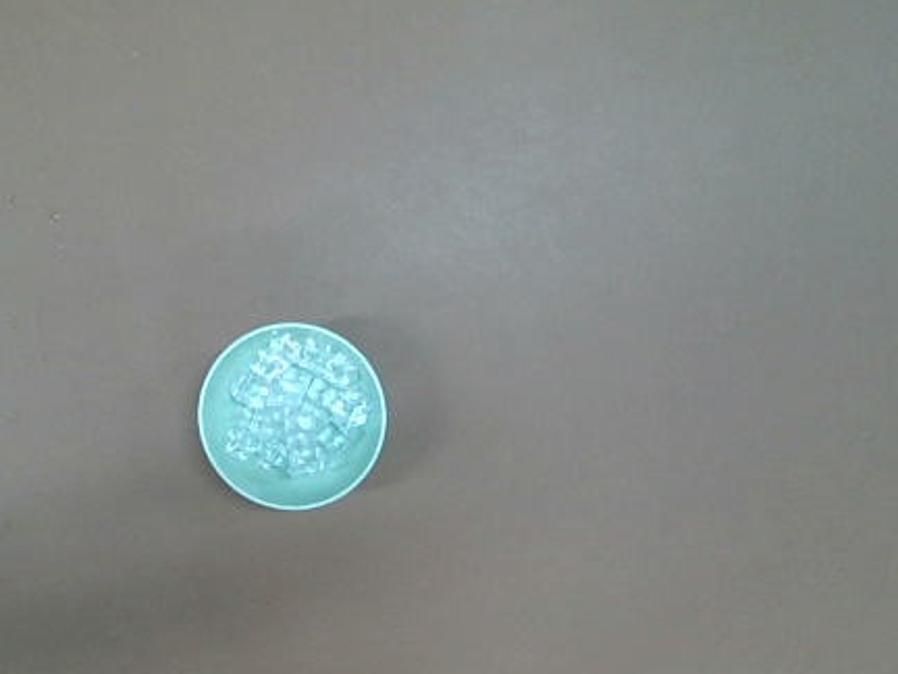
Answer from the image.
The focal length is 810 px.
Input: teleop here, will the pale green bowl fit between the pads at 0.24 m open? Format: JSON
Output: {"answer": true}
